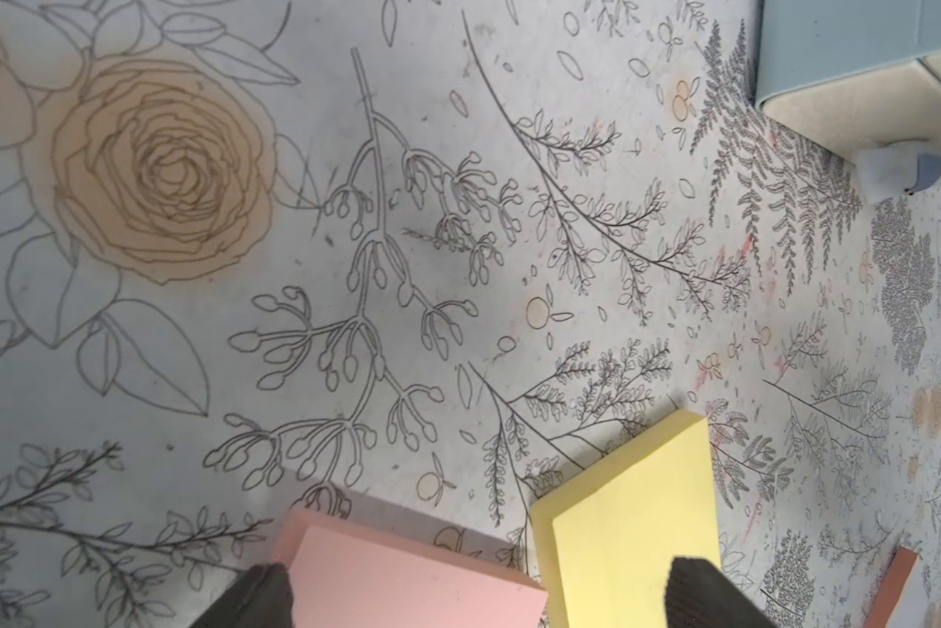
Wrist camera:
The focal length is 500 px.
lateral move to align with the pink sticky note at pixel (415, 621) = 1.4cm to the left.
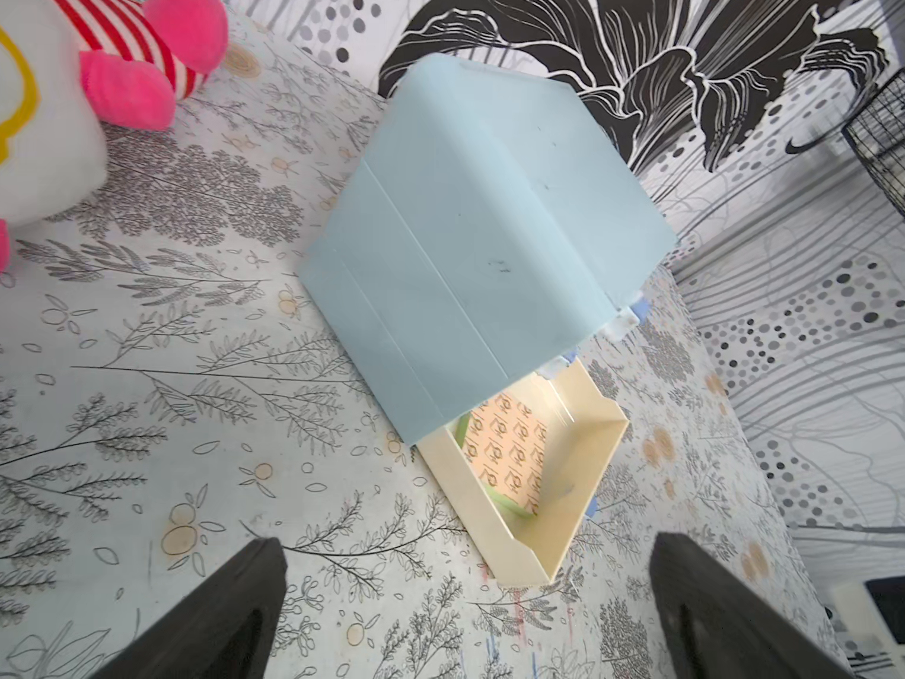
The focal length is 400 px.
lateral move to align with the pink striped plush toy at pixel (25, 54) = 17.6cm to the left.
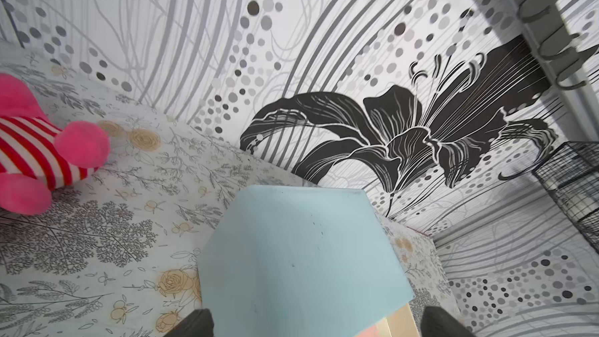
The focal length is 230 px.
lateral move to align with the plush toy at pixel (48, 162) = 24.4cm to the left.
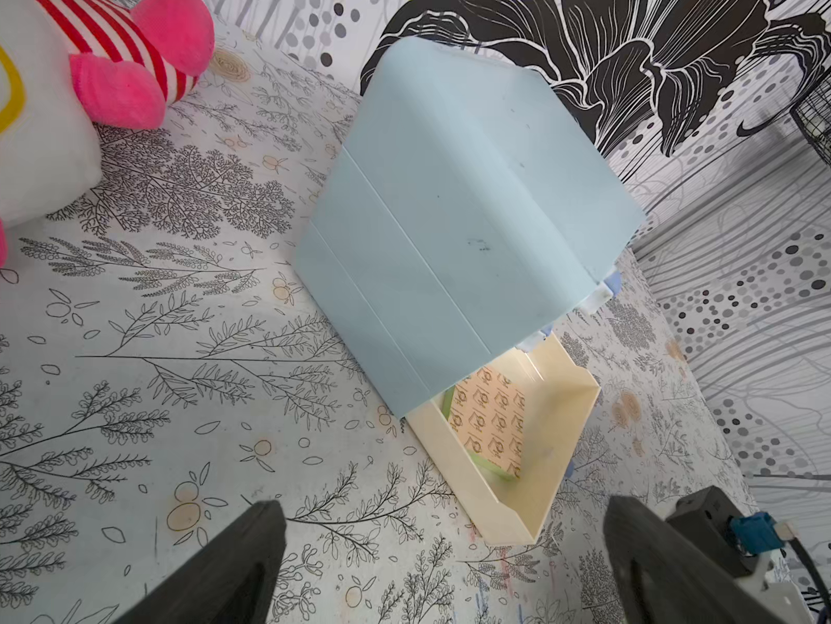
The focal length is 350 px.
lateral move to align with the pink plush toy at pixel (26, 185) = 17.2cm to the left.
